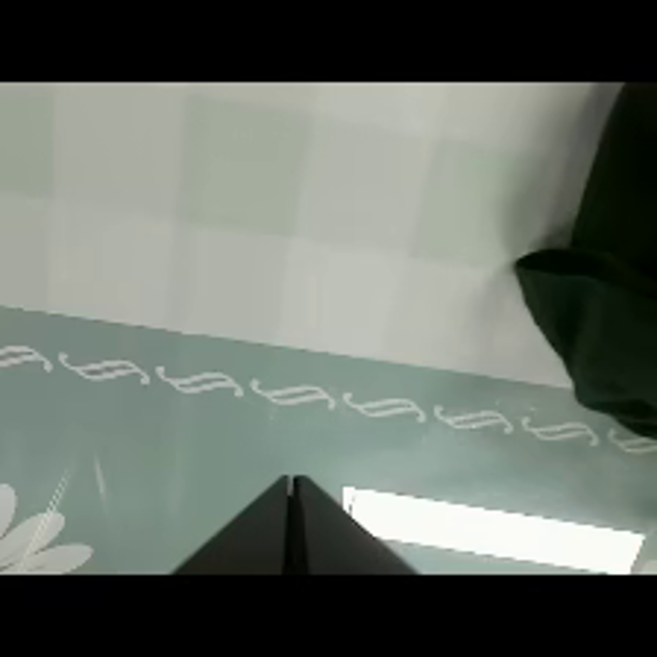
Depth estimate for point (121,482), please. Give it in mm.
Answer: About 282 millimeters.
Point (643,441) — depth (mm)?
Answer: It's about 282 millimeters away.
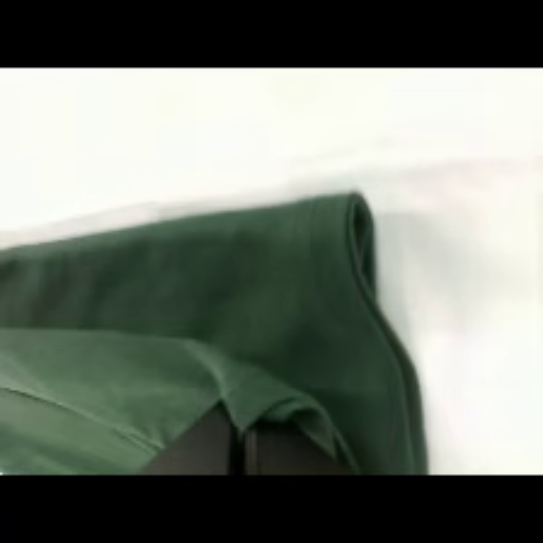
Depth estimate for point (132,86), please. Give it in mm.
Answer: About 237 millimeters.
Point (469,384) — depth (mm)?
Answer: It's about 179 millimeters away.
